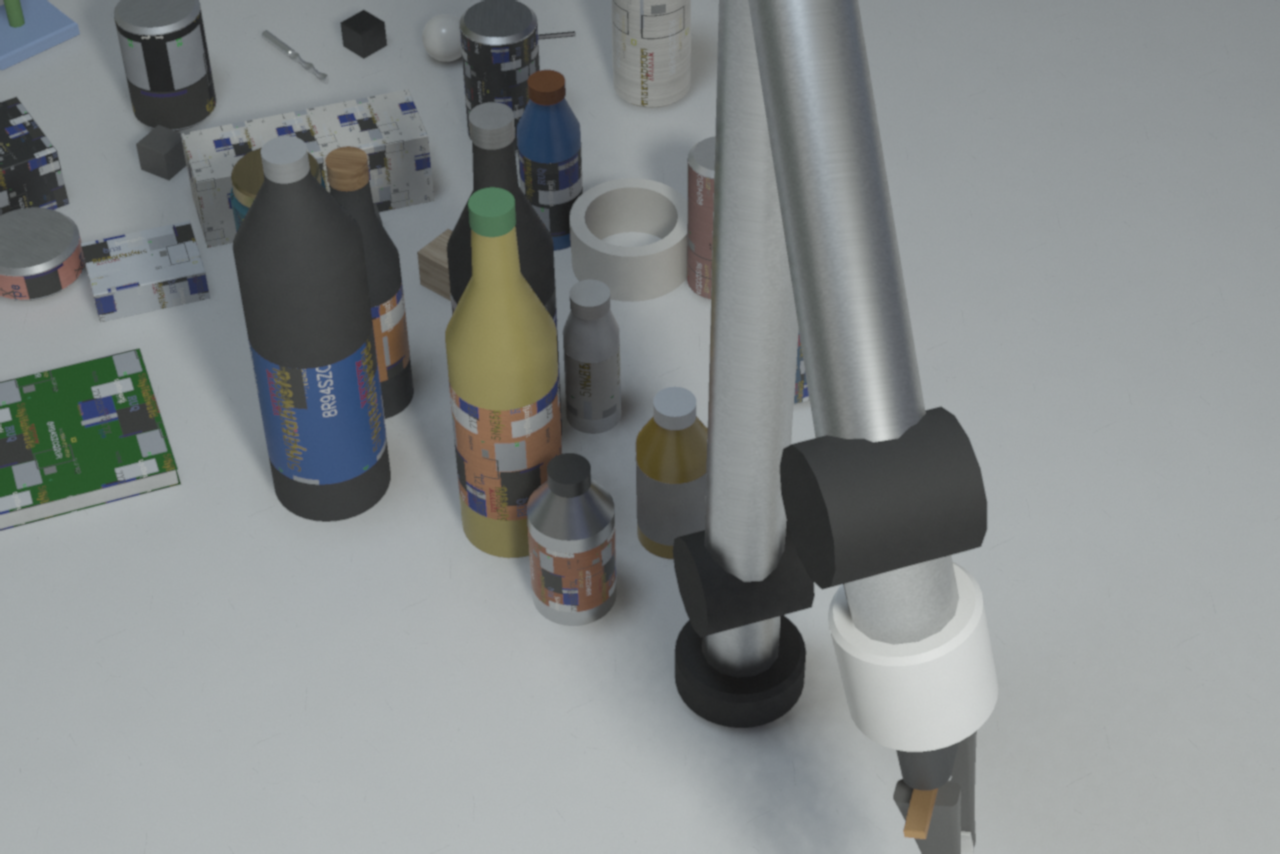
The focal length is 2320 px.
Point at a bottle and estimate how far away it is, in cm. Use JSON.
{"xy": [312, 342], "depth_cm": 158.4}
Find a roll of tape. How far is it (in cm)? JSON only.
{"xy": [624, 216], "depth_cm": 192.9}
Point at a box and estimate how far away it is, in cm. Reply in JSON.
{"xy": [145, 271], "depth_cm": 186.6}
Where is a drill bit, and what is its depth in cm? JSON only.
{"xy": [293, 55], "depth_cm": 211.5}
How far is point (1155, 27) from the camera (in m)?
2.144
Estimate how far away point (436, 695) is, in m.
1.592
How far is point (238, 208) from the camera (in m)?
1.767
